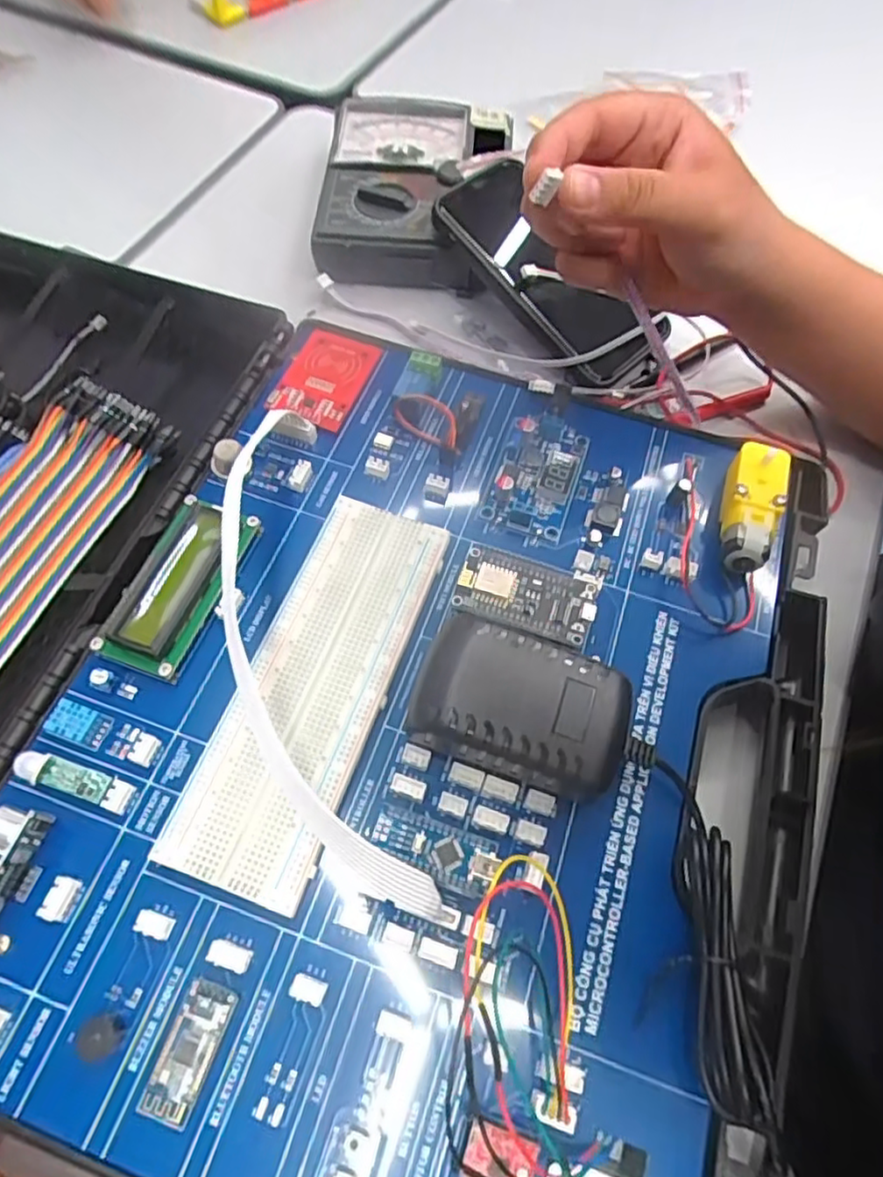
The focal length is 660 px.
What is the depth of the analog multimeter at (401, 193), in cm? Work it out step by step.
Edge pixels: (396, 98), (396, 288)
Actual size ≈ 13.1 cm
Size in the image = 288 - 98 = 190 px
Distance = focal length × actual size / size in the image = 660 × 13.1 / 190 = 45.5 cm
